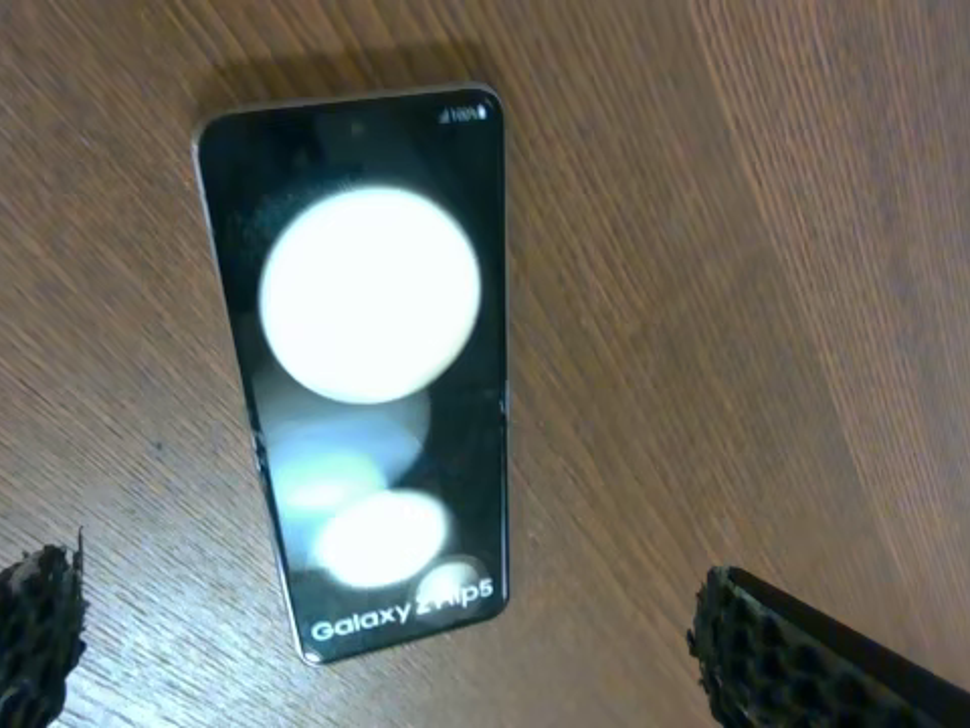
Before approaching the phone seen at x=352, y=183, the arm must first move 10mm to the left and 43mm up.
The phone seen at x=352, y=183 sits 152mm from the camera.
